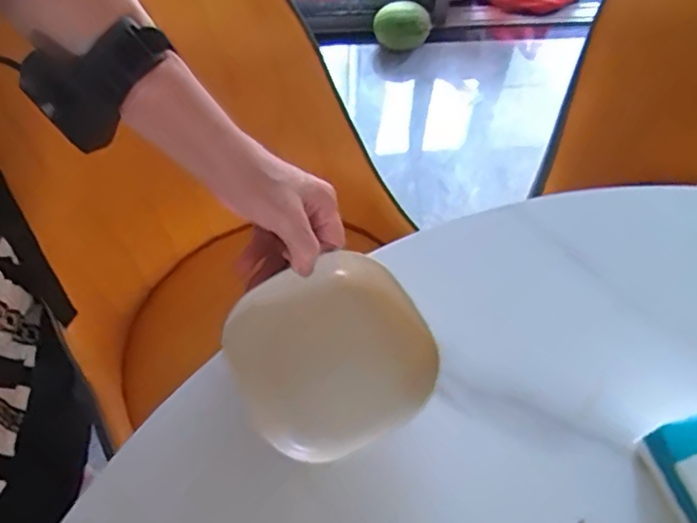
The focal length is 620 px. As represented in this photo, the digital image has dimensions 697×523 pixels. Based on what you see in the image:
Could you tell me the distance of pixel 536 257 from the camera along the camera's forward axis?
554mm

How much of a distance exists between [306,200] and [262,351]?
0.413 ft

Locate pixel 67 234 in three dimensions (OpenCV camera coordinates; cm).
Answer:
(-32.7, -3.1, 71.9)

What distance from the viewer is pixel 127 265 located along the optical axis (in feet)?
2.678

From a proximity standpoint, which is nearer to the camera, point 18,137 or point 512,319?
point 512,319

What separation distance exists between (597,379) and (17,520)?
0.613m

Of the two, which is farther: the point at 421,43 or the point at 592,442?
the point at 421,43

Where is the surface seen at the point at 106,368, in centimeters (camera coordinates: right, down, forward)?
(-30.7, 13.5, 78.3)

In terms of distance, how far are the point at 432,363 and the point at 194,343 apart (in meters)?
0.661

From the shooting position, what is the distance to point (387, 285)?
469mm

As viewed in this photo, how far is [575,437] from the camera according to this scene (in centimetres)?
47.6

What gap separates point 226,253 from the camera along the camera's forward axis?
1.053 m

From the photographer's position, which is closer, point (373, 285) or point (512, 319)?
point (373, 285)

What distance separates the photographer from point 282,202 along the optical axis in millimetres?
445

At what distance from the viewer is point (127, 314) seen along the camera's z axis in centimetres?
86.7

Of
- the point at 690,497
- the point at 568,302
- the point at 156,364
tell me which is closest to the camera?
the point at 690,497

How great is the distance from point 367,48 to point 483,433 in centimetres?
160.9

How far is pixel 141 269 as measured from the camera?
0.850 metres

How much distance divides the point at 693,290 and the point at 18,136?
79.5 centimetres

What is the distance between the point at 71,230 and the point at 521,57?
6.024 ft

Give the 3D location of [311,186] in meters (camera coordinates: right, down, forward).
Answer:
(-0.028, -0.056, 0.467)

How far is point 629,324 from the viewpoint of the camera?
1.645 ft

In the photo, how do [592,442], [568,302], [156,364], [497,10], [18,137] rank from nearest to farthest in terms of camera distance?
[592,442]
[568,302]
[18,137]
[156,364]
[497,10]
